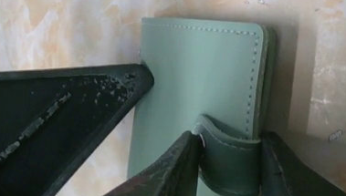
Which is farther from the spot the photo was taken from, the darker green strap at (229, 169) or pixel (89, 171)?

pixel (89, 171)

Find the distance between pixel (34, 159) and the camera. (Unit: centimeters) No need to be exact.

roughly 17 centimeters

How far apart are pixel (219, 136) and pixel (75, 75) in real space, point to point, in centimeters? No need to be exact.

roughly 7 centimeters

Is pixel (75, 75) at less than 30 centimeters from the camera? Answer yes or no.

yes

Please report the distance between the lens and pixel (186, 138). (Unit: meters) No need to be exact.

roughly 0.14 meters

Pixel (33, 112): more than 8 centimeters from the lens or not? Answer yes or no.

yes

